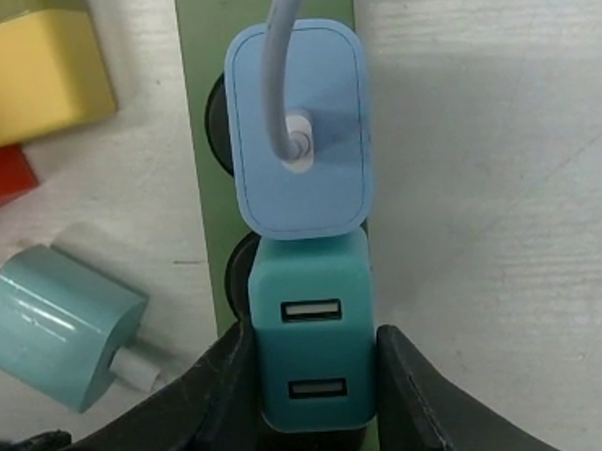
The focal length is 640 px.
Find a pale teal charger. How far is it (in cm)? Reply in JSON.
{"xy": [60, 326], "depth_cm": 20.4}
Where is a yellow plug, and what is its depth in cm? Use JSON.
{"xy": [20, 51], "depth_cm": 18.0}
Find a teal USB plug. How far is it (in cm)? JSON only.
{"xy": [309, 310], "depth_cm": 12.7}
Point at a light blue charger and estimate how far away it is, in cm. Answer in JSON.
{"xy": [299, 132], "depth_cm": 11.5}
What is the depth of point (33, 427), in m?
0.25
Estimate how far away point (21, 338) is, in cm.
20.6
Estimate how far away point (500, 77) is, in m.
0.18
